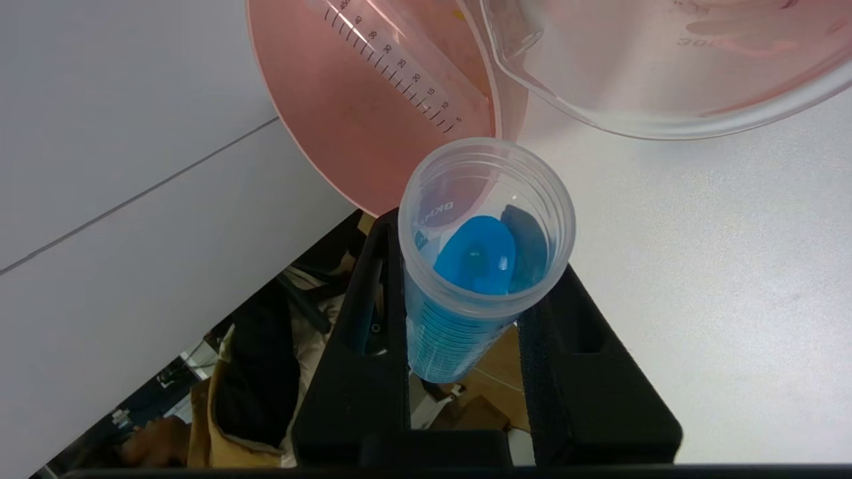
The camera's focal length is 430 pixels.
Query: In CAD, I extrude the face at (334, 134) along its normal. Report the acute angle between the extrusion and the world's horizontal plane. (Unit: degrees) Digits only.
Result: 14
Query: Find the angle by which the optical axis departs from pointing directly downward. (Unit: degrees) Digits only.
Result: 58
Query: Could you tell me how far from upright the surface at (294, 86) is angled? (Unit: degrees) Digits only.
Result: 11
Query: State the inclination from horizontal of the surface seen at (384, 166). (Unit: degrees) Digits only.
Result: 73
